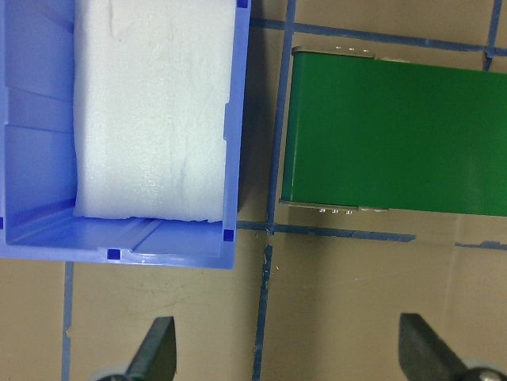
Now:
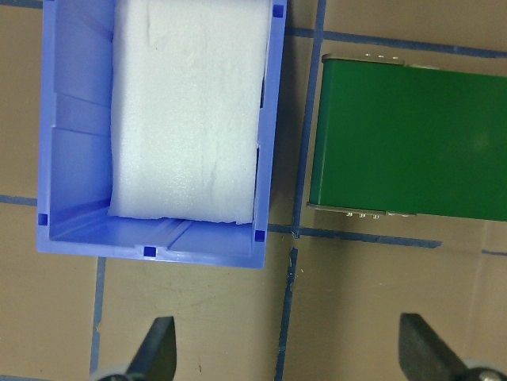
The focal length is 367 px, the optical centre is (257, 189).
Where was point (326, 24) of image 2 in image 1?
[297, 16]
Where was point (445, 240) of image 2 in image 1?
[419, 234]
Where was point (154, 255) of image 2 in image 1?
[118, 257]
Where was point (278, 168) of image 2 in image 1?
[251, 164]
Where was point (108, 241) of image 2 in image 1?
[70, 244]
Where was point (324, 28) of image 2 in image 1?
[295, 21]
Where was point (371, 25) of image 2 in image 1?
[343, 17]
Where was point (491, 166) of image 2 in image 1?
[462, 159]
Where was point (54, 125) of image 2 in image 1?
[7, 121]
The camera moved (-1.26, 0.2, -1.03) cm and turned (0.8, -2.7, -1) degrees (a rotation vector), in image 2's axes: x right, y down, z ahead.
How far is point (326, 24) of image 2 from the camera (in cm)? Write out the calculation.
Same point in image 1: (297, 16)
Lens distortion: small
With the camera's turn undone = (297, 16) rotated by (-0.8, 2.7, 1) degrees = (317, 22)
Parallax in x = 317 - 326 = -9 px, too small to triangulate
Estimated depth: about 43.4 cm
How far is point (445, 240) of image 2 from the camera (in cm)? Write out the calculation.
Same point in image 1: (419, 234)
Lens distortion: small
With the camera's turn undone = (419, 234) rotated by (-0.8, 2.7, 1) degrees = (440, 243)
Parallax in x = 440 - 445 = -5 px, too small to triangulate
Estimated depth: about 45.9 cm
